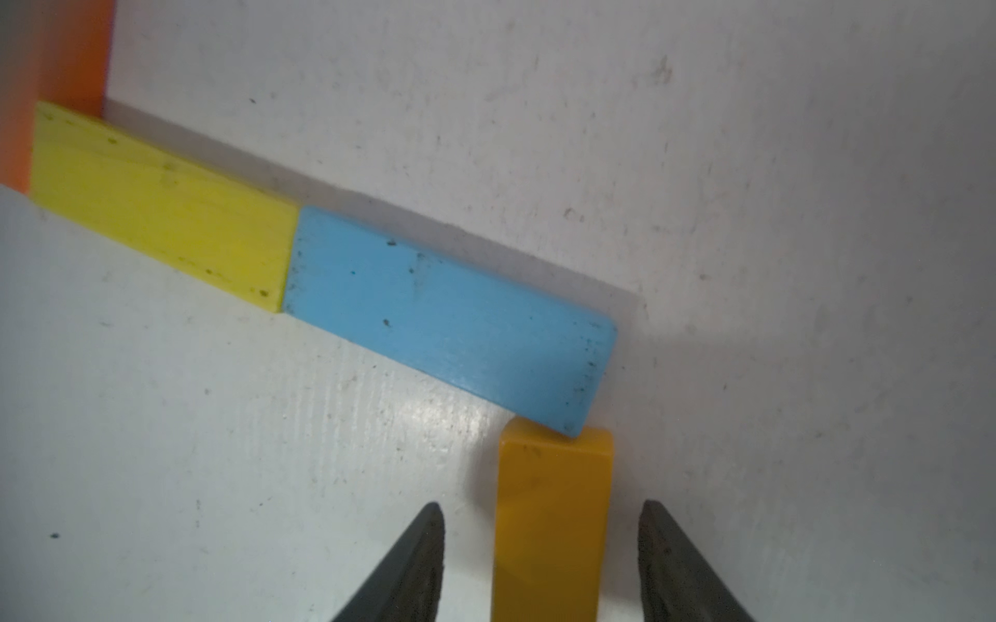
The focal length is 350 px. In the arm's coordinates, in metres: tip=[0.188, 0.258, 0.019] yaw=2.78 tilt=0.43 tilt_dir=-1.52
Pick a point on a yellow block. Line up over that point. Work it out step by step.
Yellow block: pixel (162, 204)
Where the gripper would land: (535, 523)
Offset right in the image ≈ -0.097 m
Offset up in the image ≈ 0.080 m
Image right, in the arm's axes = (cos(yaw), sin(yaw)) = (cos(2.78), sin(2.78)) = (-0.935, 0.354)
Image up, in the arm's axes = (-sin(yaw), cos(yaw)) = (-0.354, -0.935)
Move = offset right × image right + offset up × image up = -0.097 × (-0.935, 0.354) + 0.080 × (-0.354, -0.935) = (0.062, -0.109) m
Target = tip + move = (0.188, 0.258) + (0.062, -0.109) = (0.250, 0.149) m
Distance to move = √(0.062² + (-0.109)²) = 0.125 m
Lined up to begin with (within 0.02 m)? 0.125 ≥ 0.02, so no
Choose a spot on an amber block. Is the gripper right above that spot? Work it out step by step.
Amber block: pixel (552, 511)
Where the gripper would land: (535, 523)
Offset right in the image ≈ 0.006 m
Offset up in the image ≈ 0.010 m
Image right, in the arm's axes = (cos(yaw), sin(yaw)) = (cos(2.78), sin(2.78)) = (-0.935, 0.354)
Image up, in the arm's axes = (-sin(yaw), cos(yaw)) = (-0.354, -0.935)
Move = offset right × image right + offset up × image up = 0.006 × (-0.935, 0.354) + 0.010 × (-0.354, -0.935) = (-0.009, -0.007) m
Target = tip + move = (0.188, 0.258) + (-0.009, -0.007) = (0.179, 0.251) m
Distance to move = √((-0.009)² + (-0.007)²) = 0.011 m
Lined up (within 0.02 m)? 0.011 < 0.02, so yes
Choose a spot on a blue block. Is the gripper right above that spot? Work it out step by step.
Blue block: pixel (447, 323)
Where the gripper would land: (535, 523)
Offset right in the image ≈ -0.020 m
Offset up in the image ≈ 0.051 m
Image right, in the arm's axes = (cos(yaw), sin(yaw)) = (cos(2.78), sin(2.78)) = (-0.935, 0.354)
Image up, in the arm's axes = (-sin(yaw), cos(yaw)) = (-0.354, -0.935)
Move = offset right × image right + offset up × image up = -0.020 × (-0.935, 0.354) + 0.051 × (-0.354, -0.935) = (0.001, -0.055) m
Target = tip + move = (0.188, 0.258) + (0.001, -0.055) = (0.189, 0.203) m
Distance to move = √(0.001² + (-0.055)²) = 0.055 m
Lined up (within 0.02 m)? 0.055 ≥ 0.02, so no
